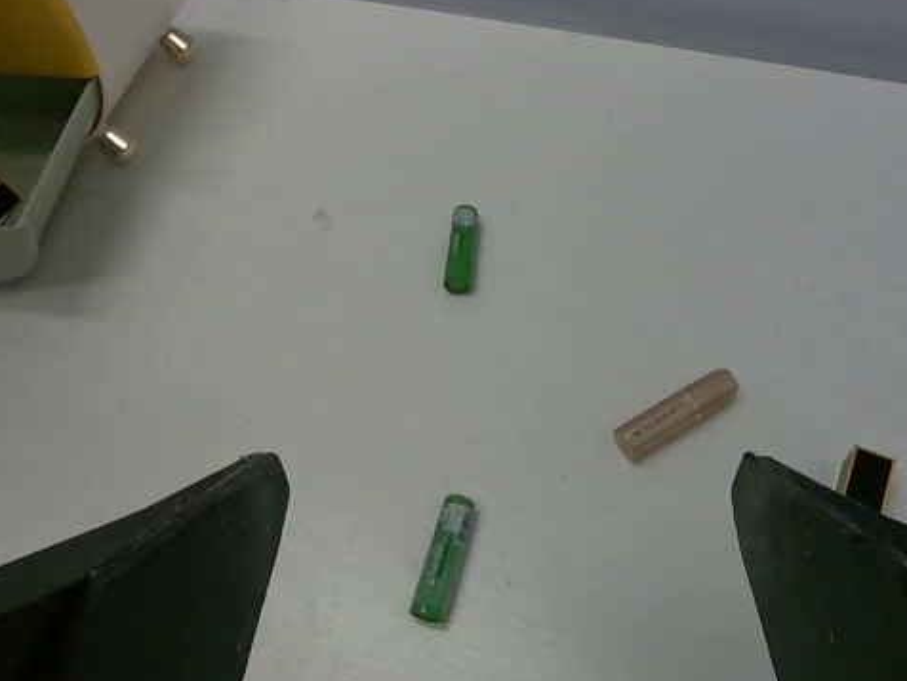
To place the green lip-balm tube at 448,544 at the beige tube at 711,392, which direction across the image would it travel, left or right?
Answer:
right
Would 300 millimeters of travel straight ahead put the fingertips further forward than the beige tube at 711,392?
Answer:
yes
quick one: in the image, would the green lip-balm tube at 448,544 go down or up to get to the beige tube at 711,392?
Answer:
up
